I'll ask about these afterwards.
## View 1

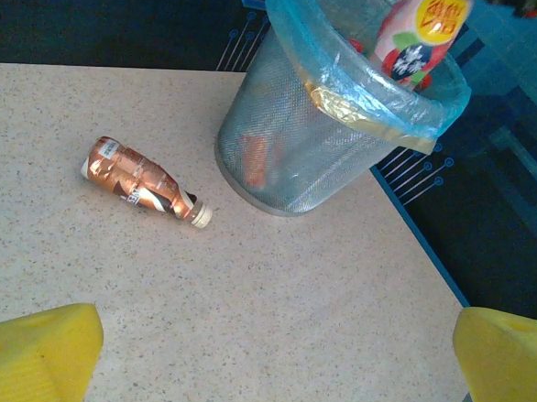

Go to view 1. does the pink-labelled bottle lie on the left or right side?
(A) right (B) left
A
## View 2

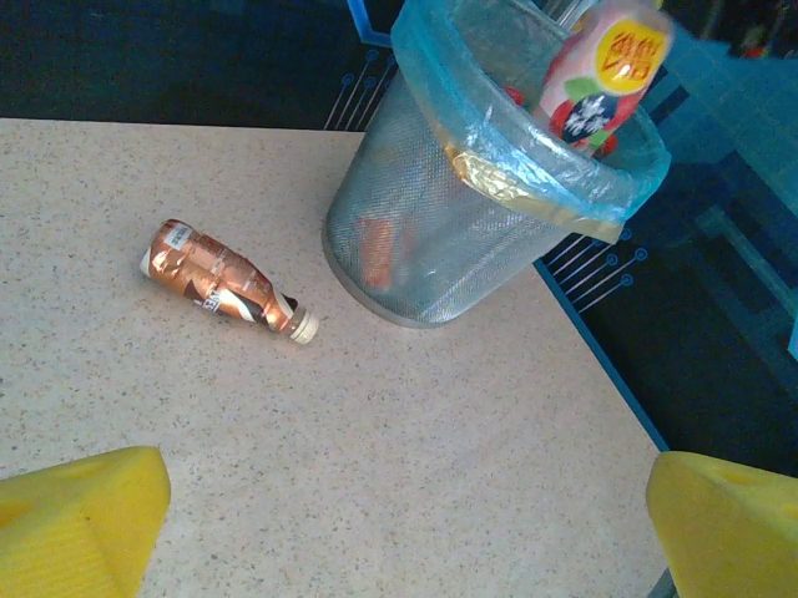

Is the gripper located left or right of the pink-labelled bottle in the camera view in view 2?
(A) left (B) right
A
